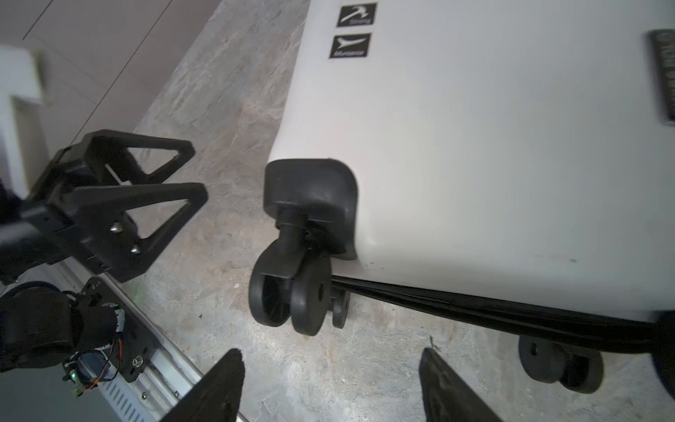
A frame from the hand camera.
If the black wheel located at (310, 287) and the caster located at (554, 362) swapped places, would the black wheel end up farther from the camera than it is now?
Yes.
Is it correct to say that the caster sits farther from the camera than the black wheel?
Yes.
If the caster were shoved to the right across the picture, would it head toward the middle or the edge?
The edge.
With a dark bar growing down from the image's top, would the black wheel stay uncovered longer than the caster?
No.
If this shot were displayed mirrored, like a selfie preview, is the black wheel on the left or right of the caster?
Right.
